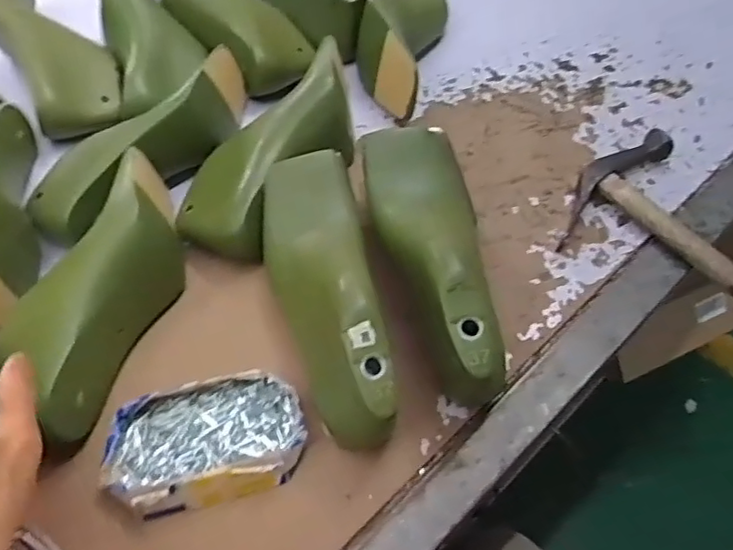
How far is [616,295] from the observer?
51.0 centimetres

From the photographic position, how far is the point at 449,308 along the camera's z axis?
1.302ft

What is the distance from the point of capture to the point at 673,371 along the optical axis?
3.997 feet

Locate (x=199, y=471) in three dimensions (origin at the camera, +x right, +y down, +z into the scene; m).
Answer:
(-0.114, 0.134, 0.426)

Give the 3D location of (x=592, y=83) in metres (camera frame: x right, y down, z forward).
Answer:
(0.235, -0.199, 0.648)

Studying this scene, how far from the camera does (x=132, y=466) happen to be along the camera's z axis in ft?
1.399

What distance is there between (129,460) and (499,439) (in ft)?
0.843

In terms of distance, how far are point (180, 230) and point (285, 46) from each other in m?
0.231

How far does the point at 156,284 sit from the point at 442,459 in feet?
0.844

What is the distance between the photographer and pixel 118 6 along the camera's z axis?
0.614 metres

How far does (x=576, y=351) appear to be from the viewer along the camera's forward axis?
474mm

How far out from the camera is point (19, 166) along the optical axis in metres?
0.559

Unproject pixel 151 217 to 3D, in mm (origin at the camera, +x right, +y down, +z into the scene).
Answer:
(-167, -45, 486)

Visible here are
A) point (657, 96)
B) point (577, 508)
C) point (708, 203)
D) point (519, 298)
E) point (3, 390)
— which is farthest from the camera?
point (577, 508)

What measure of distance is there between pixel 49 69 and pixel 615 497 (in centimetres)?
107.3

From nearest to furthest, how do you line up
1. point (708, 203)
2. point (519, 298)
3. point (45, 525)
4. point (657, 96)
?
point (45, 525) < point (519, 298) < point (708, 203) < point (657, 96)

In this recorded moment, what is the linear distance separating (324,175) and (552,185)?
218mm

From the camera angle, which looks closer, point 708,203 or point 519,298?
point 519,298

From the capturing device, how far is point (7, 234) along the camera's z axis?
49.8cm

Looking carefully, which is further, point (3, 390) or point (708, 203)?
point (708, 203)

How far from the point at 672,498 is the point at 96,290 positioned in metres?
1.023

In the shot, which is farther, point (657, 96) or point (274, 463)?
point (657, 96)

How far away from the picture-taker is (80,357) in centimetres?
43.2
